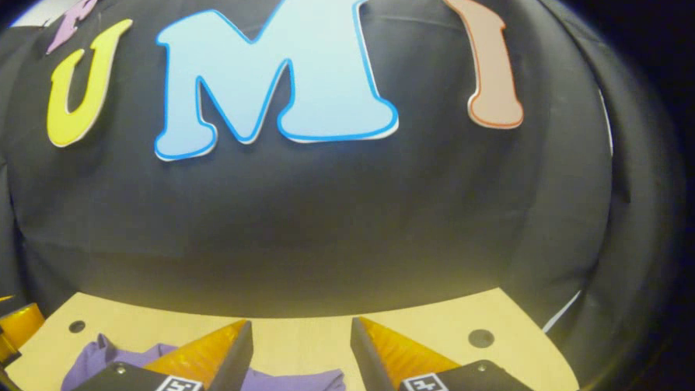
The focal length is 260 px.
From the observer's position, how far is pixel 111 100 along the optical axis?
25.4cm

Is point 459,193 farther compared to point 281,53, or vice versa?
point 459,193

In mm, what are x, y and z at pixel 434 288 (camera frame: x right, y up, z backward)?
(166, -185, -411)

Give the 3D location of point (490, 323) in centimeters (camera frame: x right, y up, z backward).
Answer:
(28.5, -25.5, -35.4)

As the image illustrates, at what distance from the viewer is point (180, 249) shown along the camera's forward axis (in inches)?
12.85

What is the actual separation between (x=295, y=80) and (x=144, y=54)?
11.48 inches

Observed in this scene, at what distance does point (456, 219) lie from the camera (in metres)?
0.375

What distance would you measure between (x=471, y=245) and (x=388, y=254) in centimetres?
16.1

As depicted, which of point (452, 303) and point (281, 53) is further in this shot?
point (452, 303)

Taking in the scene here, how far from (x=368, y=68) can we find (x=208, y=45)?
234mm

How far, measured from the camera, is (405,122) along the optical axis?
1.026 ft

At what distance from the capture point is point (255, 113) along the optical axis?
11.41 inches

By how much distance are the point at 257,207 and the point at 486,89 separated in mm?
405

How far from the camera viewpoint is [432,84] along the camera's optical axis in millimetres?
303

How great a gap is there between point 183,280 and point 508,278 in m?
0.656

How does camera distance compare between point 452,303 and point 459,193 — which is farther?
point 452,303

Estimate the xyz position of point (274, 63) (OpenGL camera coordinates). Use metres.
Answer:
(-0.084, 0.198, -0.274)

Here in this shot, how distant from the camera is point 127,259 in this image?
0.314 m

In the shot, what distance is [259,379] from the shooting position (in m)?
0.250

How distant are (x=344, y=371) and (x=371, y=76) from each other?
1.501ft

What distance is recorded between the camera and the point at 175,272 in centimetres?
33.6
